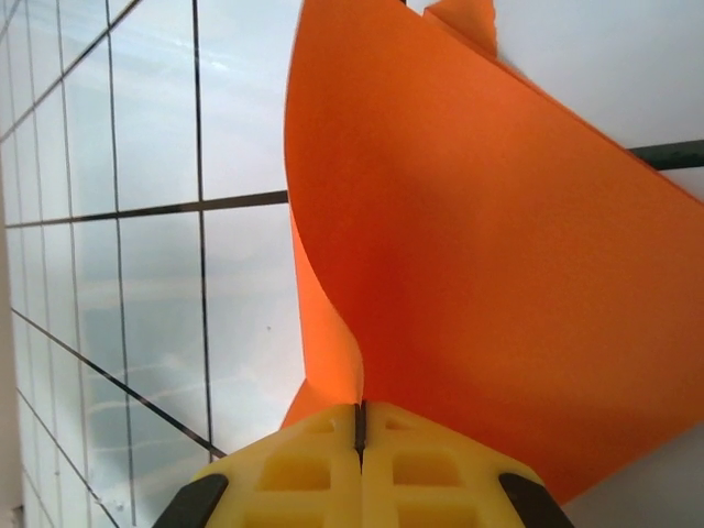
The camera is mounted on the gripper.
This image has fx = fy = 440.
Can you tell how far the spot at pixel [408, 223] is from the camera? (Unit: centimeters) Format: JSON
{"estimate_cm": 9.6}

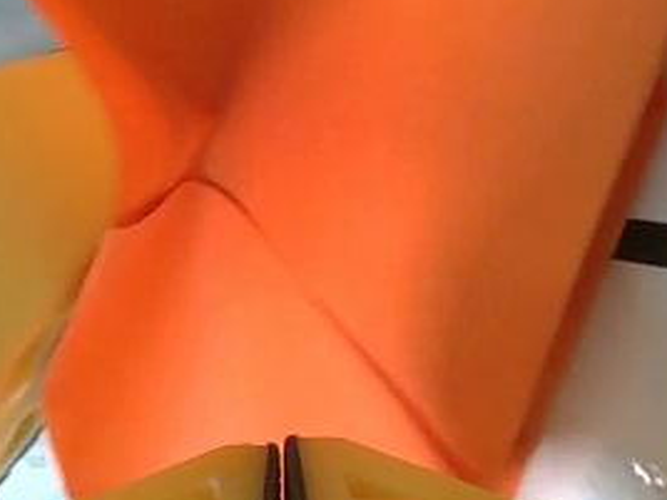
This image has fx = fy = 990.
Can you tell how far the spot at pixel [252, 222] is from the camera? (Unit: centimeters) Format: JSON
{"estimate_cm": 11.9}

